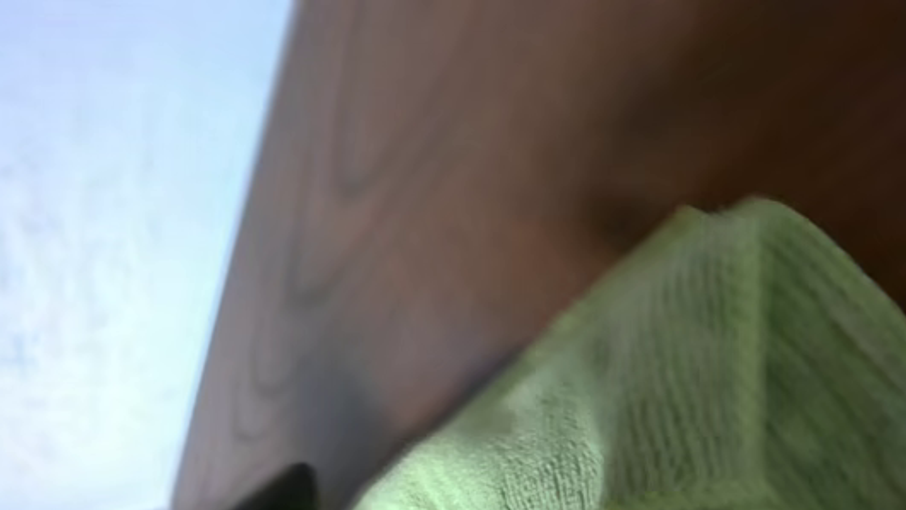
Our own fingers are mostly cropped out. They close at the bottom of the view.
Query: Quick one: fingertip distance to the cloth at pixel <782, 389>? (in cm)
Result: Around 5.7 cm
